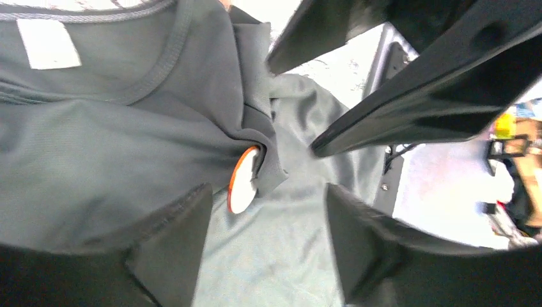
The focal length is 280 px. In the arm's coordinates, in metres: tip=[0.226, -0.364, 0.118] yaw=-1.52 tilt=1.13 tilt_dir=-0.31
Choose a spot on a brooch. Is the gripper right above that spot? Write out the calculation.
Brooch: at (243, 180)
Spot straight below the gripper: (245, 191)
Offset right in the picture ≈ -0.005 m
Offset up in the picture ≈ 0.006 m
Picture right, in the arm's axes = (cos(yaw), sin(yaw)) = (cos(-1.52), sin(-1.52)) = (0.051, -0.999)
Picture up, in the arm's axes = (-sin(yaw), cos(yaw)) = (0.999, 0.051)
Move = offset right · picture right + offset up · picture up = -0.005 · (0.051, -0.999) + 0.006 · (0.999, 0.051) = (0.006, 0.005) m
New position = tip + move = (0.226, -0.364) + (0.006, 0.005) = (0.232, -0.359) m
Distance to move = √(0.006² + 0.005²) = 0.008 m
Lined up (within 0.02 m)? 0.008 < 0.02, so yes
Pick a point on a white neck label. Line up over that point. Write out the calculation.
White neck label: at (48, 43)
Spot straight below the gripper: (245, 191)
Offset right in the picture ≈ -0.106 m
Offset up in the picture ≈ 0.094 m
Picture right, in the arm's axes = (cos(yaw), sin(yaw)) = (cos(-1.52), sin(-1.52)) = (0.051, -0.999)
Picture up, in the arm's axes = (-sin(yaw), cos(yaw)) = (0.999, 0.051)
Move = offset right · picture right + offset up · picture up = -0.106 · (0.051, -0.999) + 0.094 · (0.999, 0.051) = (0.089, 0.111) m
New position = tip + move = (0.226, -0.364) + (0.089, 0.111) = (0.315, -0.253) m
Distance to move = √(0.089² + 0.111²) = 0.142 m
Lined up before moving (within 0.02 m)? 0.142 ≥ 0.02, so no
